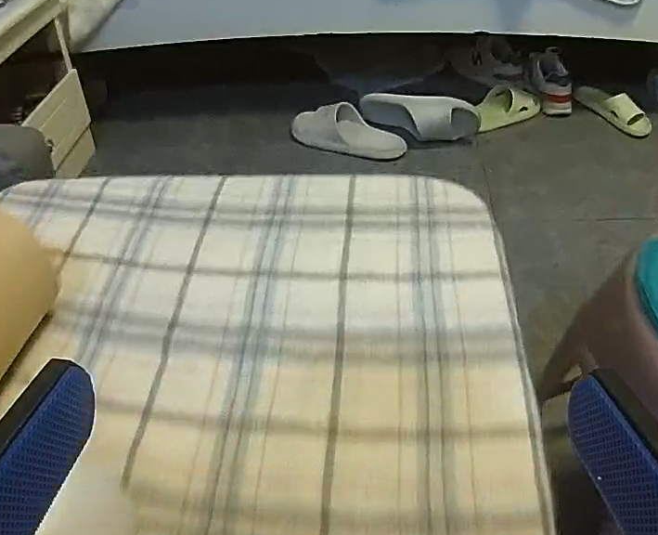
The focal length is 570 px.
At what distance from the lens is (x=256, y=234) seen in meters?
0.358

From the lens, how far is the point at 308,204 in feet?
1.232

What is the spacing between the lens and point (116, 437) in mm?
257

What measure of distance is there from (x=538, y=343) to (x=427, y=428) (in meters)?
0.709

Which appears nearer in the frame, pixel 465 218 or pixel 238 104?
pixel 465 218

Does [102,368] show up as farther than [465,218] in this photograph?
No

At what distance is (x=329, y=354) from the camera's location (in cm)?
29.0

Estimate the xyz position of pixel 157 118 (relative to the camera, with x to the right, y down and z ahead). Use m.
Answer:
(-0.471, -0.399, 1.478)

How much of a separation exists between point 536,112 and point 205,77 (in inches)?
37.95

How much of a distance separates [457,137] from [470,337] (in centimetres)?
108.5

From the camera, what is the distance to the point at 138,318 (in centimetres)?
31.2

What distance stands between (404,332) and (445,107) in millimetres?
1051

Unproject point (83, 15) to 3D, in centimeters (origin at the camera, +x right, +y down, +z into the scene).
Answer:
(-59.0, -58.3, 117.3)

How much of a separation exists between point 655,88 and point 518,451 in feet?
5.078

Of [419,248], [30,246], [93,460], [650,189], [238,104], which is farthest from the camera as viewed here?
[238,104]

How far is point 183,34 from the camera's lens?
4.028 ft

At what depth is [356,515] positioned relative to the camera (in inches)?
8.92

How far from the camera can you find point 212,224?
36.7 centimetres

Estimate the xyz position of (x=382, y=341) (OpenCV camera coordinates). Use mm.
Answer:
(27, 38, 292)

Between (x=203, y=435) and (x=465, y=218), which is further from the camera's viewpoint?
(x=465, y=218)

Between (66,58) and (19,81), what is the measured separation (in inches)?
5.04

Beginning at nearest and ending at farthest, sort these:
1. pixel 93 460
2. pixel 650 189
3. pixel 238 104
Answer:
pixel 93 460, pixel 650 189, pixel 238 104

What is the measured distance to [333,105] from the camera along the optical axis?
1344mm
